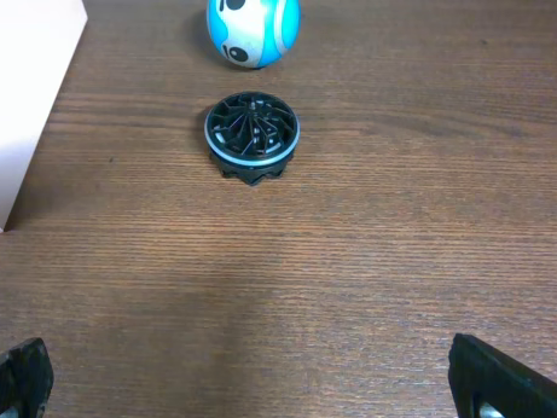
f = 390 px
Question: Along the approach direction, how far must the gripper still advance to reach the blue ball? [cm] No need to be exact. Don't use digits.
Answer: nineteen centimetres

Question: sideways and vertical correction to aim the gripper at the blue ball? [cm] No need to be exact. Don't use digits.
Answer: right by one centimetre; up by eight centimetres

